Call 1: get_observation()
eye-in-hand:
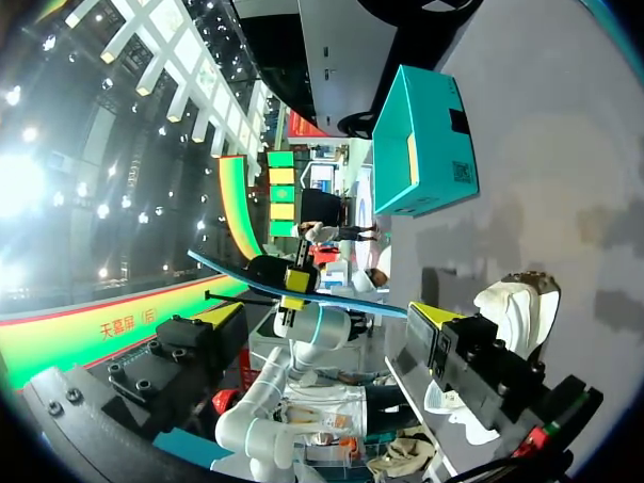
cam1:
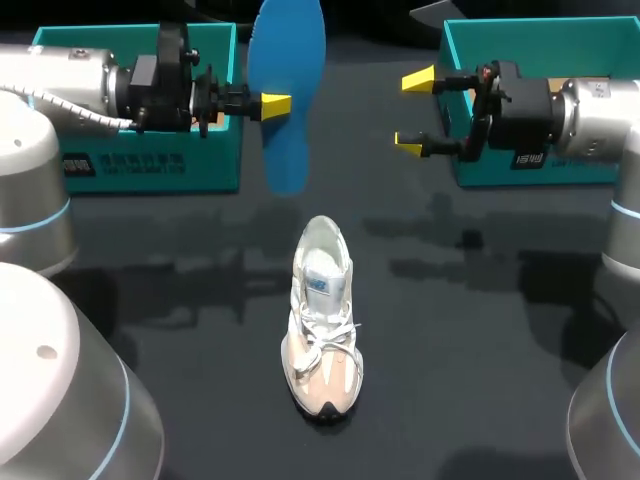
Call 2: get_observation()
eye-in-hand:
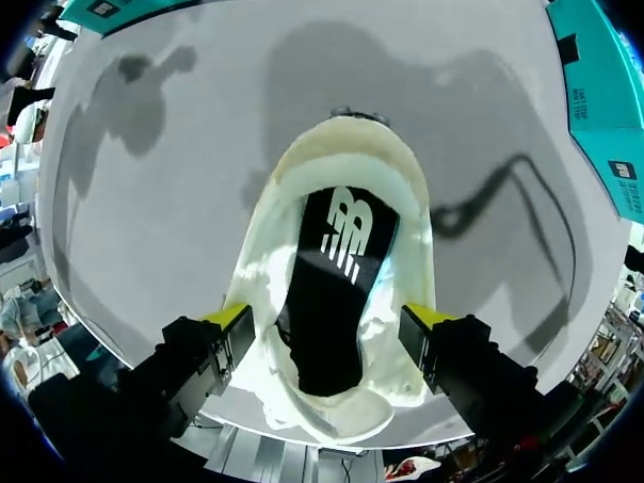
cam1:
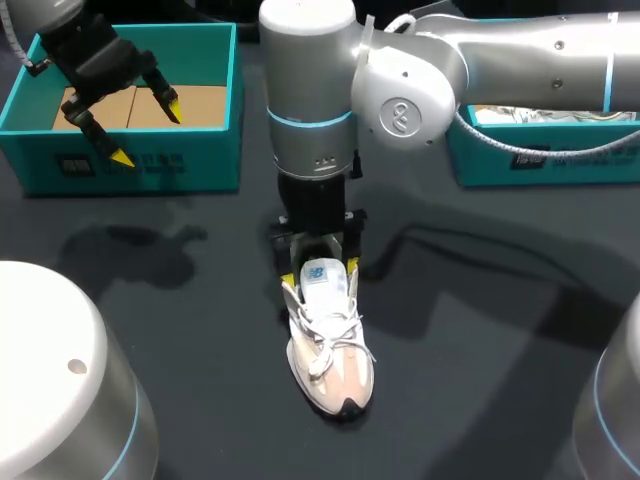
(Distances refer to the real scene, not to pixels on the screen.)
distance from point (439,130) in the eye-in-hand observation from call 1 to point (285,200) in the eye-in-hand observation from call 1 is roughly 7.17 meters
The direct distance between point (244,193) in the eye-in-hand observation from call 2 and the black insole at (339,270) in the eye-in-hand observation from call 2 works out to 0.10 meters.
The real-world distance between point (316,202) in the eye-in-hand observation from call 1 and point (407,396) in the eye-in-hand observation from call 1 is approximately 5.99 meters.
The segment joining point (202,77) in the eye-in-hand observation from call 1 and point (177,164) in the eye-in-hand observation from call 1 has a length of 2.82 meters.
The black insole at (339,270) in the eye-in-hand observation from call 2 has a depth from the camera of 0.14 meters.
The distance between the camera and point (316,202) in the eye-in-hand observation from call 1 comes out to 6.36 meters.
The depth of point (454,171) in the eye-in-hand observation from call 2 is 0.16 meters.
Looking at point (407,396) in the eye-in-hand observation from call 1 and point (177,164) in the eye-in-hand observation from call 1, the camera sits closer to point (407,396) in the eye-in-hand observation from call 1.
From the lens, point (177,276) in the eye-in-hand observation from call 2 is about 0.21 meters away.
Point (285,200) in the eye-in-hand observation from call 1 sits 7.30 meters from the camera.
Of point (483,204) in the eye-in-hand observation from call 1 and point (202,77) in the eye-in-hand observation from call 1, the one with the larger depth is point (202,77) in the eye-in-hand observation from call 1.
